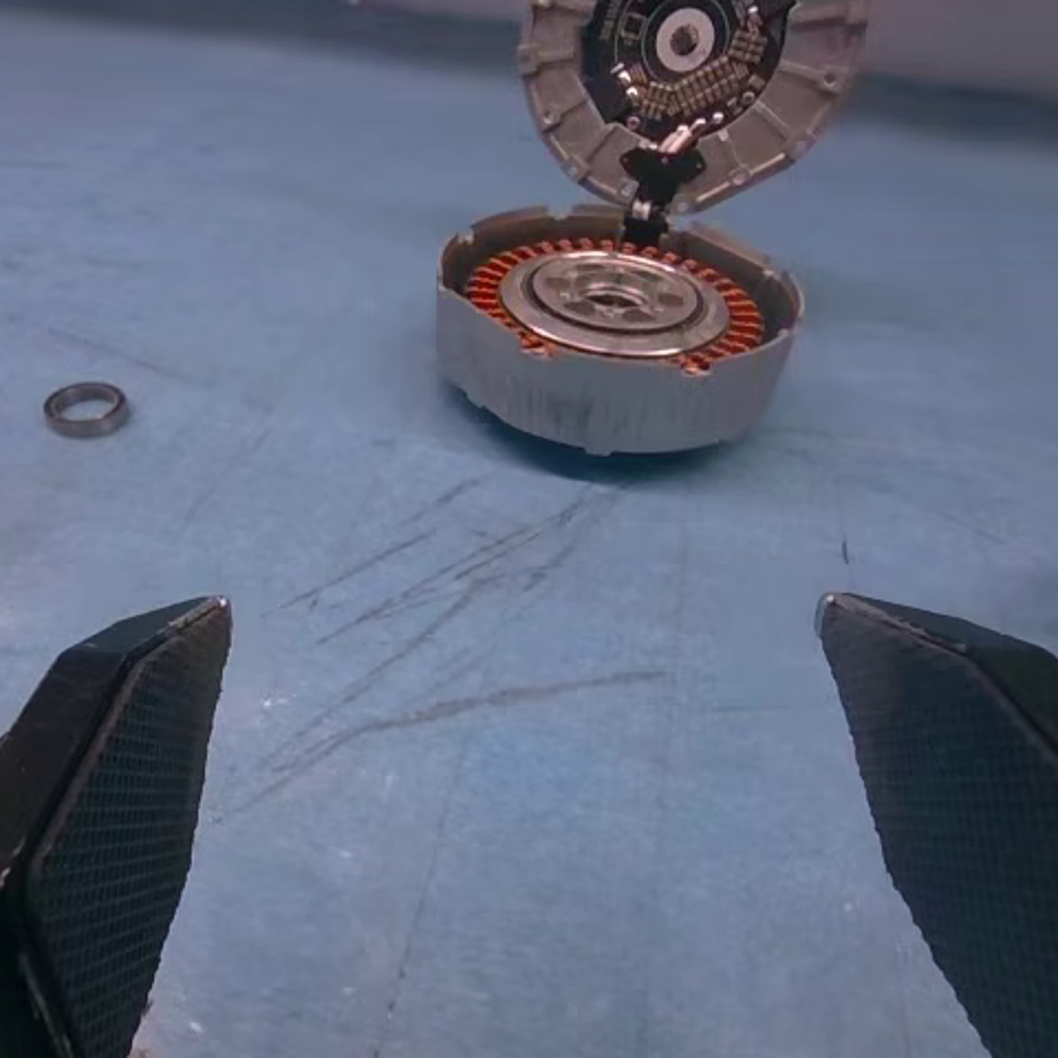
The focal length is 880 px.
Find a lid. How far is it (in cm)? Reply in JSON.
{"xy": [668, 104], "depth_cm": 23.5}
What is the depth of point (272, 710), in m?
0.157
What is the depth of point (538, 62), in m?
0.240
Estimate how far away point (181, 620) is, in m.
0.092
